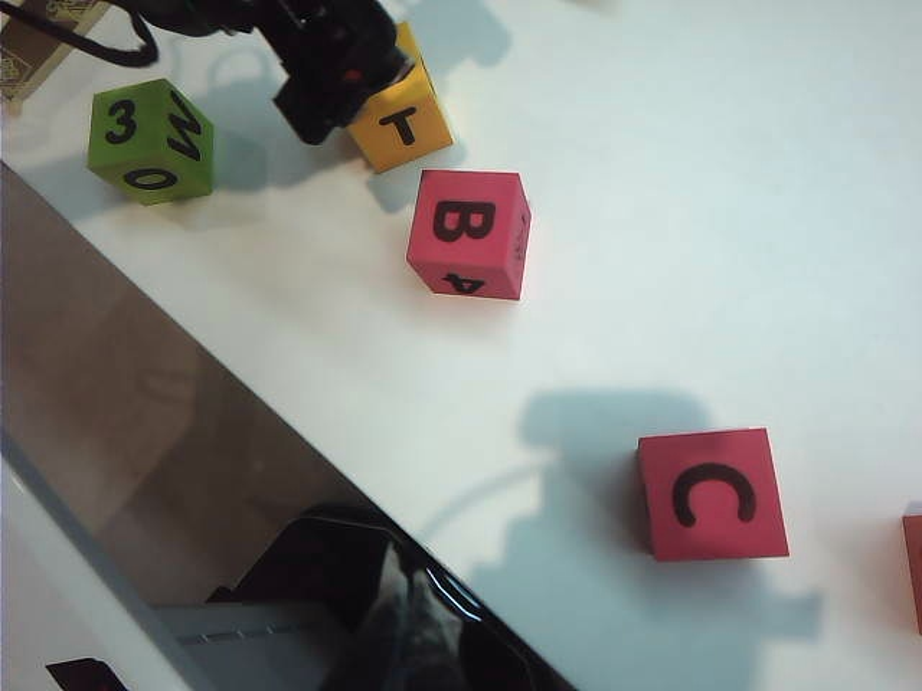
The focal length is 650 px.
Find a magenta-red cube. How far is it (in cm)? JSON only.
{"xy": [471, 219], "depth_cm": 32.3}
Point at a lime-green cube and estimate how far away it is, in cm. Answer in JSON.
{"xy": [151, 140], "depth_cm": 38.0}
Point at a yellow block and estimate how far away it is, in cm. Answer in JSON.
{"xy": [398, 125], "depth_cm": 36.6}
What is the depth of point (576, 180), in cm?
37.1
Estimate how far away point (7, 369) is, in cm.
132.9
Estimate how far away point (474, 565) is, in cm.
33.0
